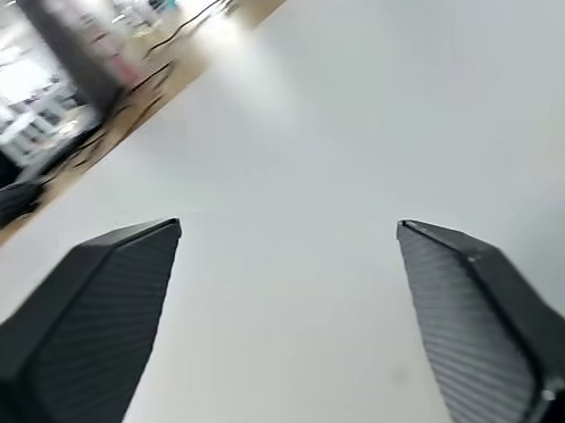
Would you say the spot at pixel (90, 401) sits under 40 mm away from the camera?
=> no
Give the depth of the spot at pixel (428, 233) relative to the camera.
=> It's about 79 mm away.
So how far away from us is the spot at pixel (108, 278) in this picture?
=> Close to 66 mm.
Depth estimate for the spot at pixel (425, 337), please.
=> Roughly 85 mm from the viewpoint.
